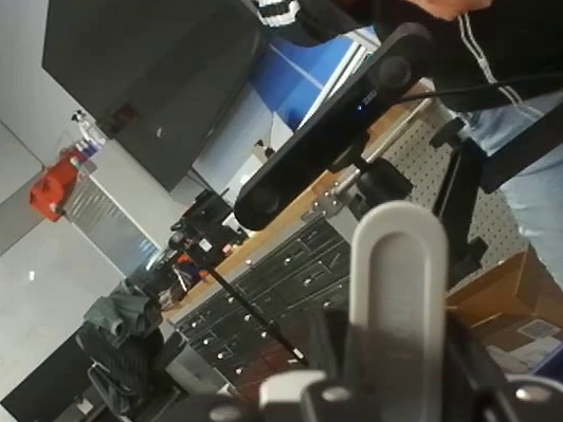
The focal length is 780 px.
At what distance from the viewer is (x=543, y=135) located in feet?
2.300

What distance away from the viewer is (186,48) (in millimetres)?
3256

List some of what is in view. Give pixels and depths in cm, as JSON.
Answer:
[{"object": "flat grey handle", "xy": [399, 310], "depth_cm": 15.5}]

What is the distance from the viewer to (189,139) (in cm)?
377.8

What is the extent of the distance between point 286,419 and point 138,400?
4685mm

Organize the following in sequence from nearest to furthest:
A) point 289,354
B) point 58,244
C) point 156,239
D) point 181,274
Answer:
point 289,354, point 181,274, point 156,239, point 58,244

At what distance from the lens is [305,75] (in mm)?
2966

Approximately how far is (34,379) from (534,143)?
4727 millimetres

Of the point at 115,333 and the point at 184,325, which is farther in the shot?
the point at 115,333

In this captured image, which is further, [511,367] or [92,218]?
[92,218]

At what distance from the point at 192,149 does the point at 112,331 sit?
1.211 meters

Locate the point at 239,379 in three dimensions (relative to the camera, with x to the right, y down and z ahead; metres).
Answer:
(-0.196, 0.784, 3.559)

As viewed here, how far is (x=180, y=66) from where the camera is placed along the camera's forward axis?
338.6 centimetres

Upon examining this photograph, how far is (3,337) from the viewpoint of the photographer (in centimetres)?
501.4

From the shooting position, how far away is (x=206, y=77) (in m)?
3.304

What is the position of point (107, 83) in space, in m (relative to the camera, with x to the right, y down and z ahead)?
(-0.889, -0.648, 3.976)

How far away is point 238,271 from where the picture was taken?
2.722 m

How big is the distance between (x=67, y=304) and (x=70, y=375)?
19.66 inches
